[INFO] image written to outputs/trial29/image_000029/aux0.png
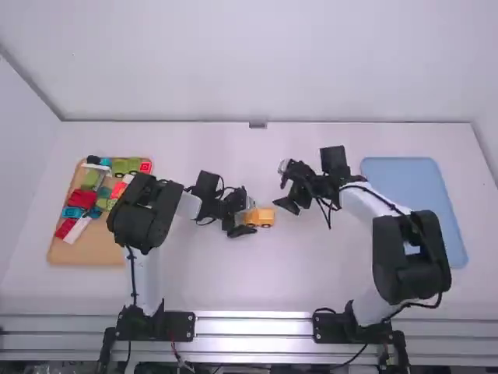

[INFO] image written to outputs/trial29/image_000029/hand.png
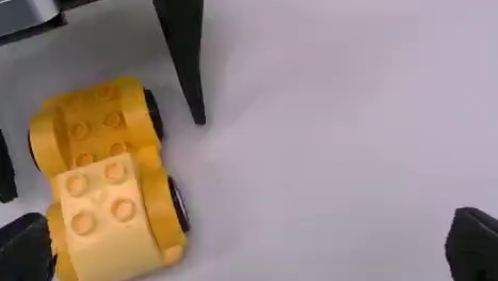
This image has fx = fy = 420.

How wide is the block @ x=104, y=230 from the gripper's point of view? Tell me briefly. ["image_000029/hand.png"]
Approximately 2.0 inches.

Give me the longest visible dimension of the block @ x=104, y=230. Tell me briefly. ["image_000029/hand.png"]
Roughly 3.7 inches at its longest.

